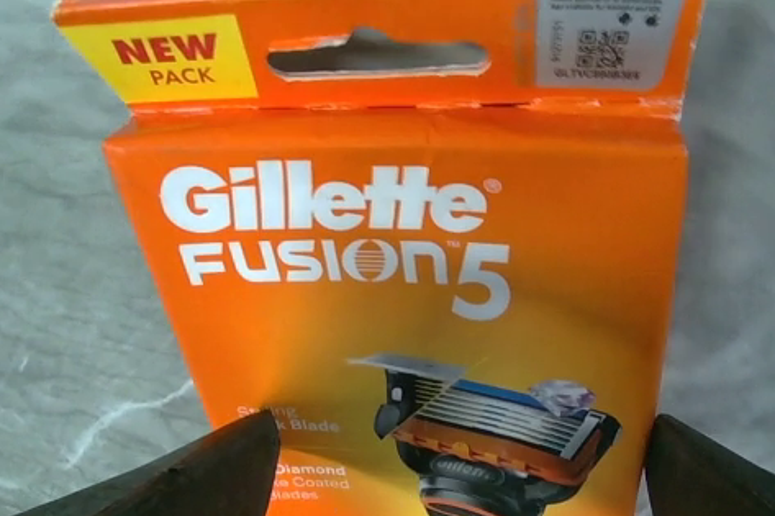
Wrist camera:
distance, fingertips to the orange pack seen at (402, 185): 0.06 meters
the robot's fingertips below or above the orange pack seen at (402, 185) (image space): below
